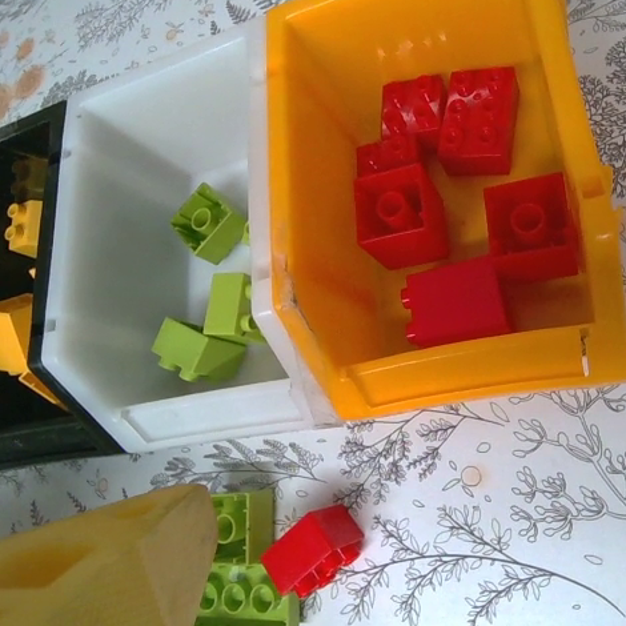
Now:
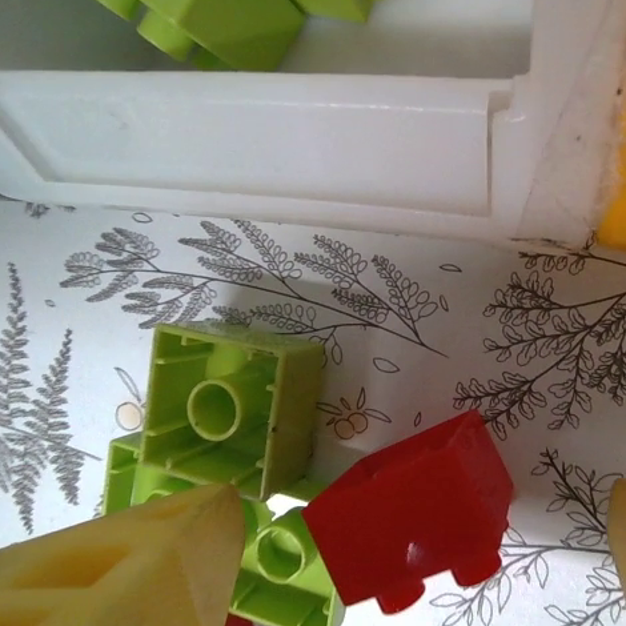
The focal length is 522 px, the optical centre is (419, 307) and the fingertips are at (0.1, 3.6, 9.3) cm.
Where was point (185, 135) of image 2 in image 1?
[200, 414]
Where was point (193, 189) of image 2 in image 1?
[207, 432]
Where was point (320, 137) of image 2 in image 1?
[245, 406]
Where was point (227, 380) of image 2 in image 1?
[228, 513]
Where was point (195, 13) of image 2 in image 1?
[199, 365]
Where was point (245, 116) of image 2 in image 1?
[219, 404]
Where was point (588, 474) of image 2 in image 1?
[394, 522]
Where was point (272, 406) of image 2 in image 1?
[246, 518]
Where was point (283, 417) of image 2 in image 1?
[252, 523]
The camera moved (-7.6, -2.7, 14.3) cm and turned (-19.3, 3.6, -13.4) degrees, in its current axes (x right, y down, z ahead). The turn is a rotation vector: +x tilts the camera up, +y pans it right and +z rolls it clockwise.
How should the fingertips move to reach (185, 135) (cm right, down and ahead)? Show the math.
Same point in image 1: (200, 414)
Lens distortion: too large to triangulate
Depth ≈ 8.8 cm
Right of the camera = (x - centre x) · depth / focal length = (185 - 419) · 8.8 / 522 = -3.9 cm
Down from the camera = (y - centre y) · depth / focal length = (135 - 307) · 8.8 / 522 = -2.9 cm
Offset = (right, down, depth) - fingertips = (-3.9, -2.9, 8.8) - (0.1, 3.6, 9.3) = (-4.0, -6.5, -0.5) cm
Would the fingertips close on that exact spot? no
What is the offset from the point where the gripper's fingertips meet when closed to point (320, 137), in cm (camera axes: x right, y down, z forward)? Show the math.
Same point in image 1: (245, 406)
Lens distortion: small
Without the rotation = (245, 406) rotated by (19.3, -3.6, 13.4) degrees = (208, 182)
Disparity in x = 208 - 320 = -112 px
Pixels from centre = 208 - 419 = -211 px
Depth = (focal length · move right - pixels from centre · move ahead) / disparity = (522 · (-7.6) - (-211) · 14.3) / (-112) = (-3967.2 - (-3017.3)) / (-112) = -949.9 / (-112) = 8.5 cm
Right of the camera = (x - centre x) · depth / focal length = (320 - 419) · 8.5 / 522 = -1.6 cm
Down from the camera = (y - centre y) · depth / focal length = (137 - 307) · 8.5 / 522 = -2.8 cm
Offset = (right, down, depth) - fingertips = (-1.6, -2.8, 8.5) - (0.1, 3.6, 9.3) = (-1.7, -6.4, -0.8) cm
Would the fingertips close on that exact spot? no
